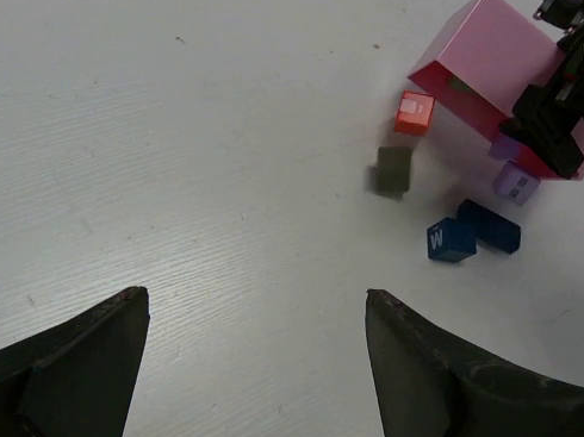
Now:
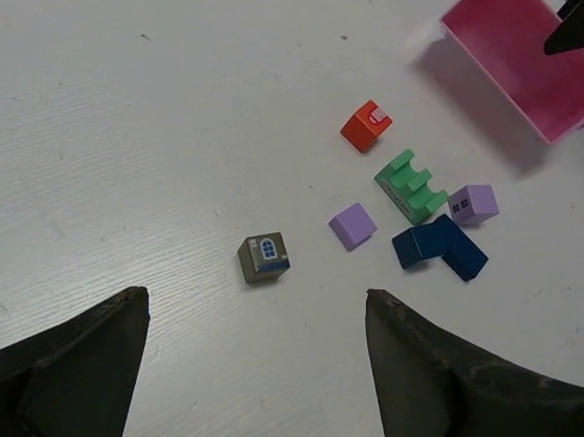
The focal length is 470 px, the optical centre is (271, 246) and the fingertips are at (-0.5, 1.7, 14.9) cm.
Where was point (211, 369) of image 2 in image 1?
[231, 372]
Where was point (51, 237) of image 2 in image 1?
[80, 233]
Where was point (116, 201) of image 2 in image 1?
[144, 201]
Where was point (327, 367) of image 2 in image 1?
[347, 375]
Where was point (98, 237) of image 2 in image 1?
[125, 235]
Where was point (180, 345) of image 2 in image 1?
[201, 347]
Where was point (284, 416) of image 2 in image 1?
[302, 422]
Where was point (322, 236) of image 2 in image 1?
[347, 244]
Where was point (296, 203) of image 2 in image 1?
[322, 209]
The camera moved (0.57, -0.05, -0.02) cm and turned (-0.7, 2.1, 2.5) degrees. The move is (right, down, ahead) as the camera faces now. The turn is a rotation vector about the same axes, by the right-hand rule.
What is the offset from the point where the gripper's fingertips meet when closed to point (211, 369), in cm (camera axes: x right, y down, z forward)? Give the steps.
In image 1: (231, 372)
Lens distortion: small
Without the rotation = (231, 372) rotated by (0.7, -2.1, -2.5) degrees = (219, 368)
Parallax in x = 219 - 211 = 8 px, too small to triangulate
Depth by eye ≈ 33.9 cm
Right of the camera = (x - centre x) × depth / focal length = (211 - 271) × 33.9 / 470 = -4.3 cm
Down from the camera = (y - centre y) × depth / focal length = (369 - 246) × 33.9 / 470 = 8.9 cm
From the fingertips = (right, down, depth) - fingertips = (-4.3, 8.9, 33.9) - (-0.5, 1.7, 14.9) = (-3.8, 7.2, 19.0) cm
Between the fingers? no
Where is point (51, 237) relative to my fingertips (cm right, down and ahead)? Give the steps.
In image 1: (80, 233)
Lens distortion: small
Without the rotation = (80, 233) rotated by (0.7, -2.1, -2.5) degrees = (59, 236)
Parallax in x = 59 - 51 = 8 px, too small to triangulate
Depth by eye ≈ 33.5 cm
Right of the camera = (x - centre x) × depth / focal length = (51 - 271) × 33.5 / 470 = -15.7 cm
Down from the camera = (y - centre y) × depth / focal length = (237 - 246) × 33.5 / 470 = -0.6 cm
From the fingertips = (right, down, depth) - fingertips = (-15.7, -0.6, 33.5) - (-0.5, 1.7, 14.9) = (-15.2, -2.3, 18.6) cm
Between the fingers? no
